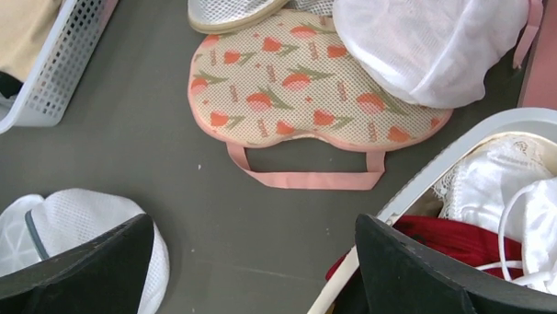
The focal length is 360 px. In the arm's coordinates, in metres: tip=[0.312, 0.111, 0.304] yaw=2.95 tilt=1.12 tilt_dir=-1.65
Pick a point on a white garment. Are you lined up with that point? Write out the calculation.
White garment: pixel (478, 187)
Where the gripper would land if lowered straight down: (308, 246)
Offset right in the image ≈ 0.126 m
Offset up in the image ≈ 0.031 m
Image right, in the arm's axes = (cos(yaw), sin(yaw)) = (cos(2.95), sin(2.95)) = (-0.982, 0.190)
Image up, in the arm's axes = (-sin(yaw), cos(yaw)) = (-0.190, -0.982)
Move = offset right * image right + offset up * image up = 0.126 * (-0.982, 0.190) + 0.031 * (-0.190, -0.982) = (-0.130, -0.007) m
Target = tip + move = (0.312, 0.111) + (-0.130, -0.007) = (0.182, 0.104) m
Distance to move = sqrt((-0.130)^2 + (-0.007)^2) = 0.130 m
Lined up (within 0.02 m)? 0.130 >= 0.02, so no
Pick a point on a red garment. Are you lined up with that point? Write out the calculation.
Red garment: pixel (471, 245)
Where the gripper would land if lowered straight down: (308, 246)
Offset right in the image ≈ 0.118 m
Offset up in the image ≈ -0.007 m
Image right, in the arm's axes = (cos(yaw), sin(yaw)) = (cos(2.95), sin(2.95)) = (-0.982, 0.190)
Image up, in the arm's axes = (-sin(yaw), cos(yaw)) = (-0.190, -0.982)
Move = offset right * image right + offset up * image up = 0.118 * (-0.982, 0.190) + (-0.007) * (-0.190, -0.982) = (-0.115, 0.029) m
Target = tip + move = (0.312, 0.111) + (-0.115, 0.029) = (0.197, 0.140) m
Distance to move = sqrt((-0.115)^2 + 0.029^2) = 0.119 m
Lined up (within 0.02 m)? 0.119 >= 0.02, so no
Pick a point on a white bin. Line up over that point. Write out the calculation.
White bin: pixel (43, 99)
Where the gripper would land if lowered straight down: (308, 246)
Offset right in the image ≈ -0.334 m
Offset up in the image ≈ 0.184 m
Image right, in the arm's axes = (cos(yaw), sin(yaw)) = (cos(2.95), sin(2.95)) = (-0.982, 0.190)
Image up, in the arm's axes = (-sin(yaw), cos(yaw)) = (-0.190, -0.982)
Move = offset right * image right + offset up * image up = -0.334 * (-0.982, 0.190) + 0.184 * (-0.190, -0.982) = (0.293, -0.244) m
Target = tip + move = (0.312, 0.111) + (0.293, -0.244) = (0.605, -0.133) m
Distance to move = sqrt(0.293^2 + (-0.244)^2) = 0.381 m
Already lined up (within 0.02 m)? 0.381 >= 0.02, so no
